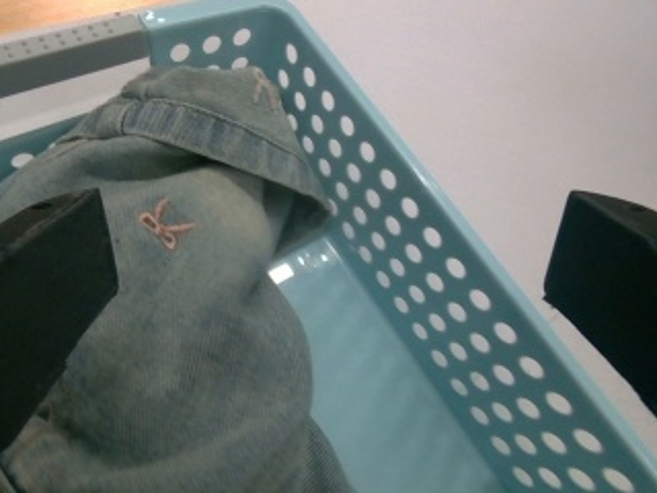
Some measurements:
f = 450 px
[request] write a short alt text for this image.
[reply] a piece of denim clothing with embroidered bows in a teal plastic basket, seen between two black gripper fingers.
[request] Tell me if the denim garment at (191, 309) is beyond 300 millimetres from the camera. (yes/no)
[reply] no
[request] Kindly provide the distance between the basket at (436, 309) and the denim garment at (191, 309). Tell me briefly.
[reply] My estimate is 111 millimetres.
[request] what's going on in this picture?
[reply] a faded denim garment with little pink bow embroidery sits in a teal plastic basket, with dark gripper jaws at the left and right edges.
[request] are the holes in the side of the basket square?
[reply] no, they're round
